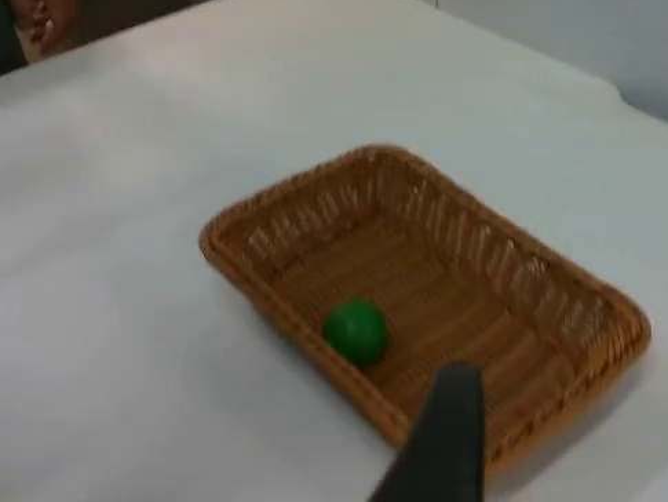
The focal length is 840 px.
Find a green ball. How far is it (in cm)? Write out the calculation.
Pixel: (353, 328)
Endpoints: (335, 307), (381, 353)
Span in pixels = √((381 − 335)² + (353 − 307)²) = 65 px
Real span ≈ 4.4 cm
Depth = focal length × real span / span in pixels = 840 × 4.4 / 65 = 56.9 cm
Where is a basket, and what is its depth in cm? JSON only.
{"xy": [372, 225], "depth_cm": 70.4}
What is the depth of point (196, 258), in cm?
68.2
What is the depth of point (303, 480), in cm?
51.9
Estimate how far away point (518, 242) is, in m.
0.613
